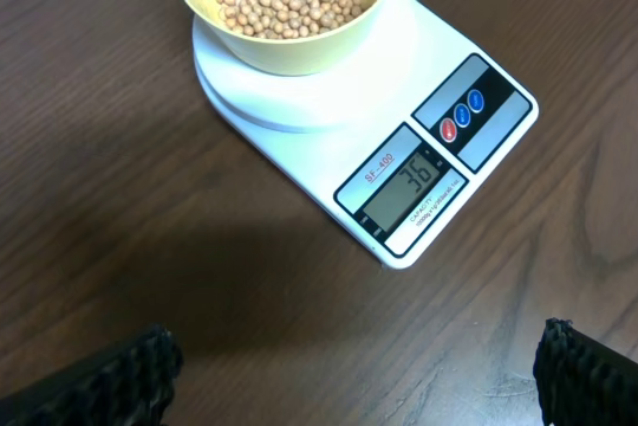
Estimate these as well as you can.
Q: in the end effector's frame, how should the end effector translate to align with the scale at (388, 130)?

0.017 metres right and 0.013 metres up in the tool frame.

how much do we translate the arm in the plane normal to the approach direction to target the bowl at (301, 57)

Go 0.032 metres left and 0.056 metres up.

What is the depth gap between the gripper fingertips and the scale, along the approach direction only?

Roughly 0.166 metres.

